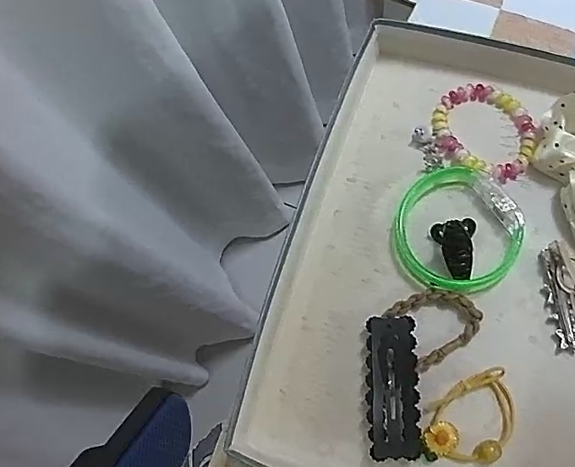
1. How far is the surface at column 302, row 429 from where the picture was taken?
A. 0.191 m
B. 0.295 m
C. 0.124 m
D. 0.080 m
B
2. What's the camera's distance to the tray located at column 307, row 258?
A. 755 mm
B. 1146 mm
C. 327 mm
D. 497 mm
C
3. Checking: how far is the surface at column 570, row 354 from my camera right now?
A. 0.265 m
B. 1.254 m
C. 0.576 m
A
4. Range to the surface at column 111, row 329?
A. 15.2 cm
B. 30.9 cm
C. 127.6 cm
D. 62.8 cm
D
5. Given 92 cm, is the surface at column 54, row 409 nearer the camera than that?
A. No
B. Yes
B
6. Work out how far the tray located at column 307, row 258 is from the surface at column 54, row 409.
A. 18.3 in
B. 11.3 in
A
